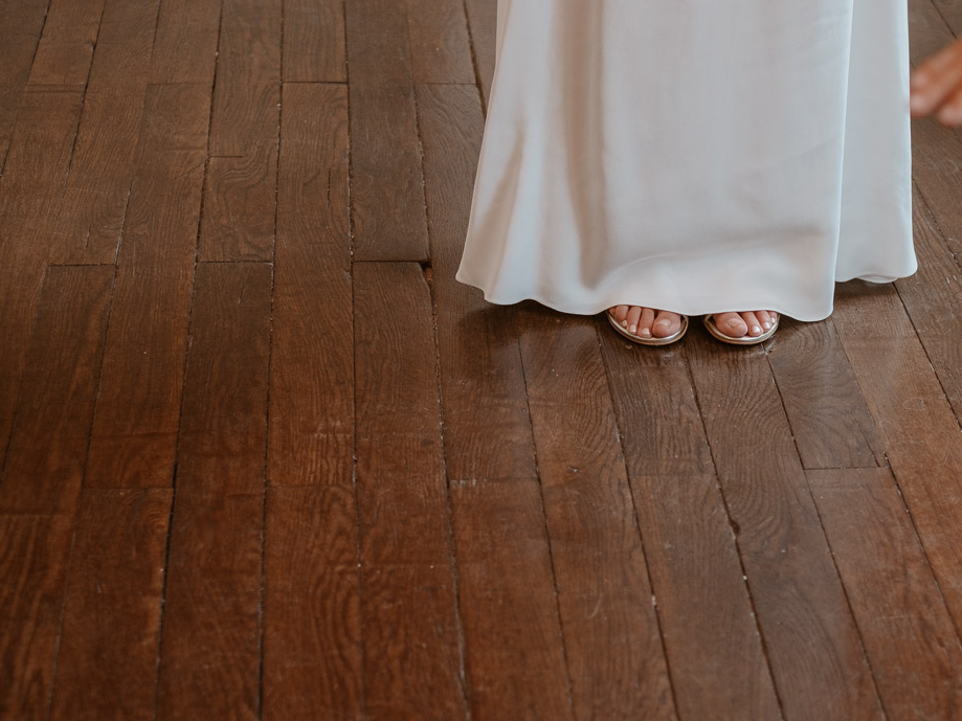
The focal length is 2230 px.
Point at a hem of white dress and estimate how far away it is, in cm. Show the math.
Location: (668, 303)
Endpoints: (457, 278), (897, 278)
Size in pixels = 897 - 457 = 440 px
Actual size ≈ 52.0 cm
Distance = focal length · actual size / size in pixels = 2230 · 52.0 / 440 = 263.5 cm
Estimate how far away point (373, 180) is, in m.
2.89
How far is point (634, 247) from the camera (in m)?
2.58
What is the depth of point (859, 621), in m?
2.21
